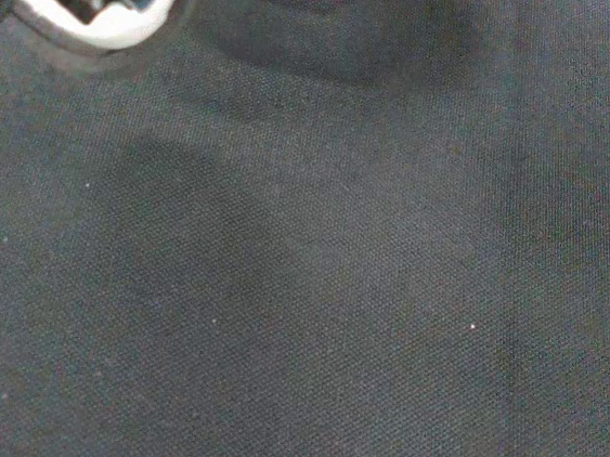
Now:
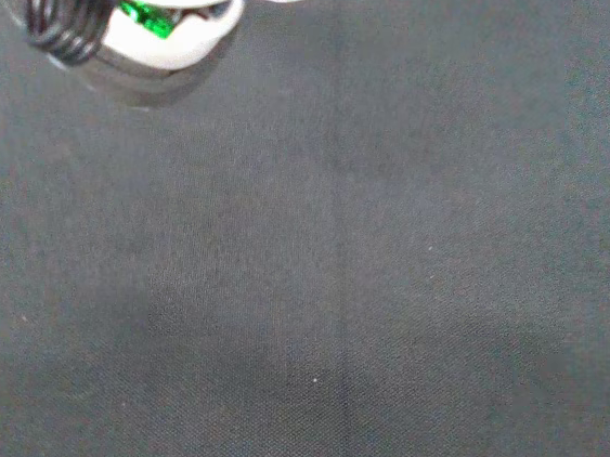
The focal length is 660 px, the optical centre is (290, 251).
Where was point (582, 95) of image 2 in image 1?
out of view
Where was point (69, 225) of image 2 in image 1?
[151, 74]
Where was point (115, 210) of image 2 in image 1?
[213, 62]
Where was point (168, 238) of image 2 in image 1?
[282, 111]
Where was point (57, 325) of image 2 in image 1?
[128, 207]
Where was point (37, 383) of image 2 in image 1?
[95, 282]
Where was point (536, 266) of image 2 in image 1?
out of view
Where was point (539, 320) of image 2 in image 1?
out of view
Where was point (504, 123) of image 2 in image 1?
out of view
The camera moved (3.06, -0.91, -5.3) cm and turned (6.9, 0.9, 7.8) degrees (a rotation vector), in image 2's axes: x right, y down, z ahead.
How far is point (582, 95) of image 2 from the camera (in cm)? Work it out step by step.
Same point in image 1: out of view, so can't triangulate
Depth by eye ~ 25.1 cm
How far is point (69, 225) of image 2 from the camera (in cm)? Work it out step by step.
Same point in image 1: (151, 74)
Lens distortion: small
With the camera's turn undone = (151, 74) rotated by (-6.9, -0.9, -7.8) degrees = (126, 177)
Parallax in x = 126 - 69 = 57 px
Pixels from centre = 126 - 290 = -164 px
Depth = (focal length * move right - pixels from centre * move ahead) / parallax = (660 * 3.06 - (-164) * (-5.3)) / 57 = (2019.6 - 869.2) / 57 = 1150.4 / 57 = 20.2 cm
